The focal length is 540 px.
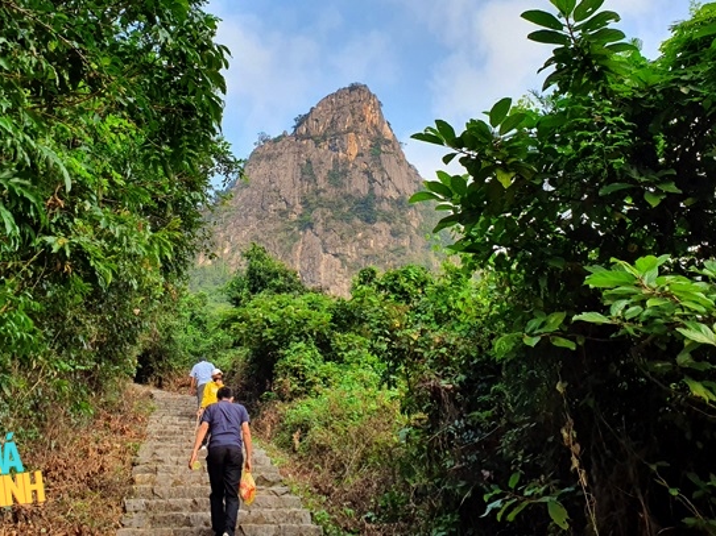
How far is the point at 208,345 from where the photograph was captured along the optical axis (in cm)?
1894

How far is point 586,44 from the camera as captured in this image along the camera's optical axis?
77.2 inches

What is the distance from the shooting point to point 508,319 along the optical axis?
2720 mm

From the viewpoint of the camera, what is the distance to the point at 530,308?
238cm

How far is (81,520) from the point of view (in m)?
4.79

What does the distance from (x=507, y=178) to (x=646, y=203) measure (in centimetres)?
63

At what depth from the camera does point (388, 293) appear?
26.3 ft

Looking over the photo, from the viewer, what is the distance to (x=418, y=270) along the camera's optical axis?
807cm

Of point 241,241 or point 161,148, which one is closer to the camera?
point 161,148

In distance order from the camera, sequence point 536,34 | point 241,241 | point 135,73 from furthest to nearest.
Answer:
1. point 241,241
2. point 135,73
3. point 536,34

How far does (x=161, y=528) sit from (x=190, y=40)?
4323 mm

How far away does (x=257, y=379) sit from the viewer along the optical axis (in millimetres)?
12563

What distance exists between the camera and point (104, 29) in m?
2.45

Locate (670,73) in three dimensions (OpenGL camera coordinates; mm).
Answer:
(1178, 738, -2117)

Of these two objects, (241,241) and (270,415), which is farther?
(241,241)

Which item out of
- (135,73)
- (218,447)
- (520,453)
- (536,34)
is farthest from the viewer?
(218,447)

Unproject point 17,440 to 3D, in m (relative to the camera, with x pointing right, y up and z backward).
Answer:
(-3.07, -1.56, -4.70)

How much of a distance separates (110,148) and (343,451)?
15.1 feet

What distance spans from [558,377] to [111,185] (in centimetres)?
432

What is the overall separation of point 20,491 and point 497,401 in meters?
3.69

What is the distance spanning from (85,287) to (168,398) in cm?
1148

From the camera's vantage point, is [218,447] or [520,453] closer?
[520,453]

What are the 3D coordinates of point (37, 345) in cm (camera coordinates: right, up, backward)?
(-195, -47, -317)
